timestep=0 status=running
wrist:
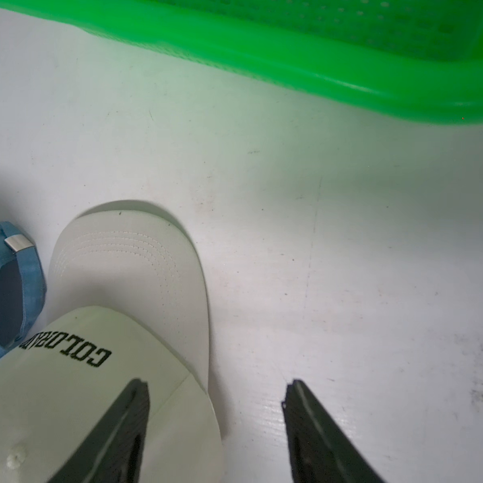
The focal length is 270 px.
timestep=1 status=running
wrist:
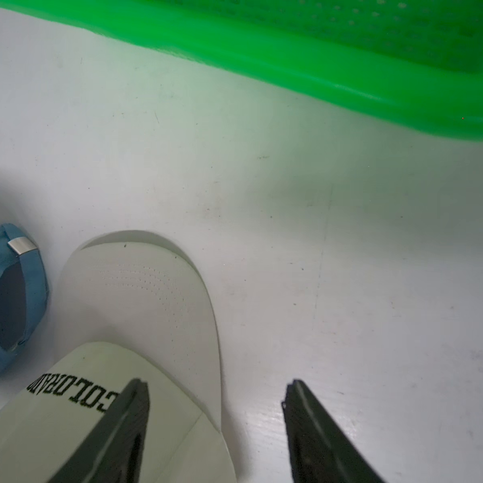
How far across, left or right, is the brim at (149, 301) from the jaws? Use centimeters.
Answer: My estimate is 5.4 cm to the left.
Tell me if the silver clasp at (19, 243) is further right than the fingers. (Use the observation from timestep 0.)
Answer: No.
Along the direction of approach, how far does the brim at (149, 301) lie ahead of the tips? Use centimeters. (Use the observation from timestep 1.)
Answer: 12.0 cm.
